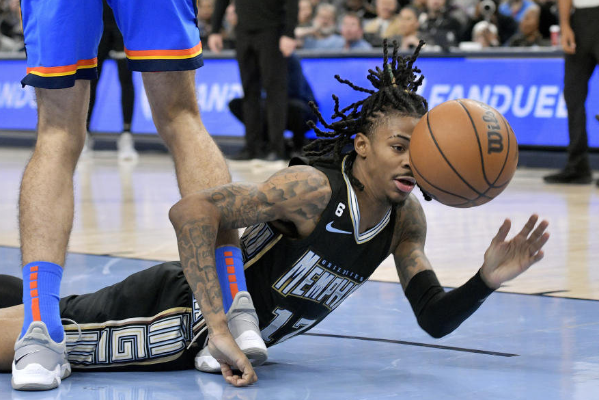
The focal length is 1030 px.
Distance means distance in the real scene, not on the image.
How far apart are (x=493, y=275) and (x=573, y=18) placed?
20.0 ft

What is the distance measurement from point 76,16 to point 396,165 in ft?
3.48

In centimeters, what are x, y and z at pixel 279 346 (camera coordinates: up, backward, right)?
(-50, -349, -7)

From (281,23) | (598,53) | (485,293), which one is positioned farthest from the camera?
(281,23)

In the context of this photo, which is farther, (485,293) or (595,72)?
(595,72)

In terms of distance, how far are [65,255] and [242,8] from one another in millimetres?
7155

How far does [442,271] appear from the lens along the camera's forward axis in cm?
482

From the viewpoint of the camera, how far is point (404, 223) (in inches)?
127

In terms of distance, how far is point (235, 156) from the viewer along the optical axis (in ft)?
36.6

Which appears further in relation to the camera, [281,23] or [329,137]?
[281,23]

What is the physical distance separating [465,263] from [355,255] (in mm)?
2042

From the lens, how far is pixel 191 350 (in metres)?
3.11

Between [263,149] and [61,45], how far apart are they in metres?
8.03

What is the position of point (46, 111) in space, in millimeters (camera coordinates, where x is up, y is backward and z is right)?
(275, -3184, -784)

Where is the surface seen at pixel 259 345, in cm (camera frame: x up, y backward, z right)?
(-40, -287, -11)

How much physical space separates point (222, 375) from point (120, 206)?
4476 mm

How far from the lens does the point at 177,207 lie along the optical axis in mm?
2910

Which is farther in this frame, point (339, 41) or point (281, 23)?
point (339, 41)

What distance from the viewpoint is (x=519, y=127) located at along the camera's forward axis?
1011 centimetres

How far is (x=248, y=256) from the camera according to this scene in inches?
126

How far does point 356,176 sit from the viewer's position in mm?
3103

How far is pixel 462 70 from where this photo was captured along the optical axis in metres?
10.4

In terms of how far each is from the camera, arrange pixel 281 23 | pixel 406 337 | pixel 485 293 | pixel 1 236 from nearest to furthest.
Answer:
pixel 485 293 < pixel 406 337 < pixel 1 236 < pixel 281 23
